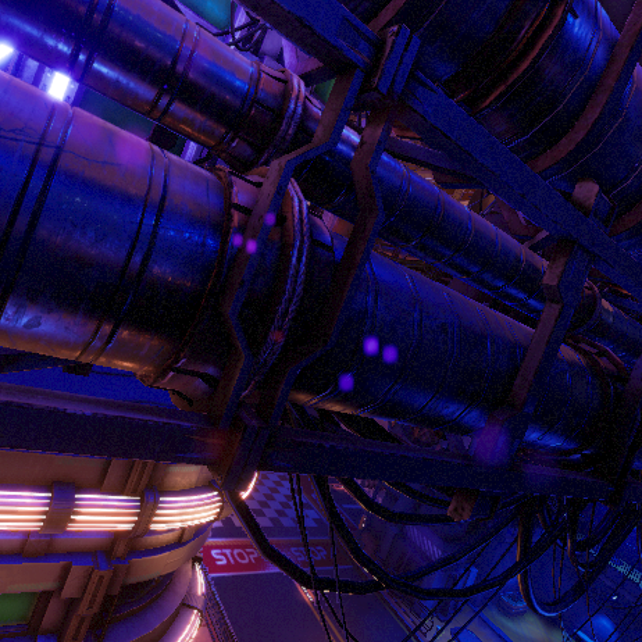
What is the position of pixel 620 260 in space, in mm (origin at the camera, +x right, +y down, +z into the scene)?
(2685, -560, 4084)

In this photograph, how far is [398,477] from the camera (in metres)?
3.18

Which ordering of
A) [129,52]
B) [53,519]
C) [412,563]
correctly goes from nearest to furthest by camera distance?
[129,52] < [53,519] < [412,563]

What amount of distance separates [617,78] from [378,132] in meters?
2.45

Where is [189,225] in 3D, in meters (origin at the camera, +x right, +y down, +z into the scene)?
(-0.69, -0.50, 2.27)

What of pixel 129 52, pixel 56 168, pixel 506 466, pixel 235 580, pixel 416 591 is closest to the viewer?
pixel 56 168

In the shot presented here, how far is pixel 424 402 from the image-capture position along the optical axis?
3.67 metres

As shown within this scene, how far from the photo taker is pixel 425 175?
66987mm

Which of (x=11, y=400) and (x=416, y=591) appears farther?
(x=416, y=591)

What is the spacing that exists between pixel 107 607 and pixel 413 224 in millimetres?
12016

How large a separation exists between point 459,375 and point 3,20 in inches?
149

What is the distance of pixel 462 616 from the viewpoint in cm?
2803

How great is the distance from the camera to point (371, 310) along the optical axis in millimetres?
3061

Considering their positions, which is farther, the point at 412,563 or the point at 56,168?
the point at 412,563

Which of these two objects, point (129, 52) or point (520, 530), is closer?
point (129, 52)

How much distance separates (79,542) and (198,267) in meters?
10.4

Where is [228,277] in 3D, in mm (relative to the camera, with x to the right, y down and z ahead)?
(-481, -233, 2272)

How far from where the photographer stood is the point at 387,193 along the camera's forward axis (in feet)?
12.2

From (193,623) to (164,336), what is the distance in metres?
14.4

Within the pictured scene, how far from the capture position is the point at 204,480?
446 inches

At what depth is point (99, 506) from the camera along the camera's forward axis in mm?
9164

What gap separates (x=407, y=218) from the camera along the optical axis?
397 cm

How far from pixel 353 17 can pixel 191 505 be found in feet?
34.8
